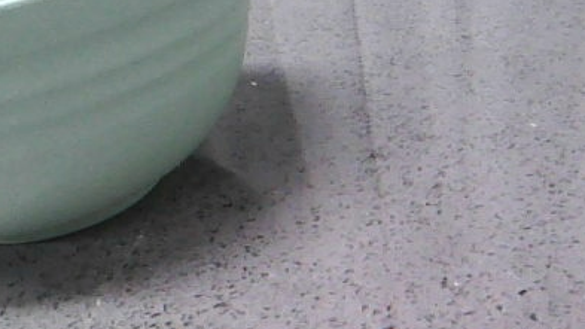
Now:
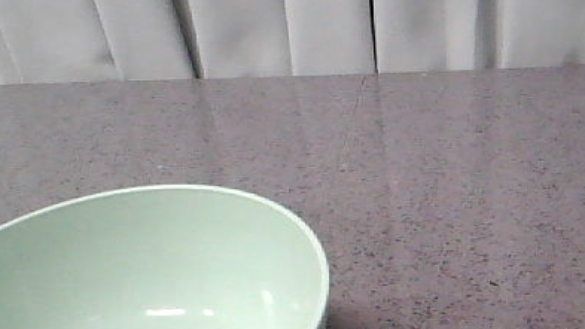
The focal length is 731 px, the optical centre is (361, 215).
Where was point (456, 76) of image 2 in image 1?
out of view
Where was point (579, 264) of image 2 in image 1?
[562, 16]
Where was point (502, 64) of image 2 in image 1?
out of view
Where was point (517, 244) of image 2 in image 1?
[492, 9]
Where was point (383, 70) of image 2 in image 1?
out of view
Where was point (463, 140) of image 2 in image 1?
out of view
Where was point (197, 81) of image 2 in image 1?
out of view
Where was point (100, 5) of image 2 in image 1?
out of view
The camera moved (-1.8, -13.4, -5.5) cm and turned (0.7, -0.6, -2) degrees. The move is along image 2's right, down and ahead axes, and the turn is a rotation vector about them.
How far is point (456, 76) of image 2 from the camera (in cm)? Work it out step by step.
Match in image 1: out of view, so can't triangulate
Estimated depth: about 74.5 cm
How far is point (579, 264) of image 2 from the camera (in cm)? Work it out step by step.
Match in image 1: (562, 16)
Lens distortion: small
With the camera's turn undone = (562, 16) rotated by (-0.7, 0.6, 2) degrees = (576, 32)
Shift in y = 32 - 264 = -232 px
Pixels from centre = 32 - 215 = -183 px
Depth = (focal length * move down - pixels from centre * move ahead) / shift = (731 * (-13.4) - (-183) * (-5.5)) / (-232) = (-9795.4 - 1006.5) / (-232) = -10801.9 / (-232) = 46.6 cm
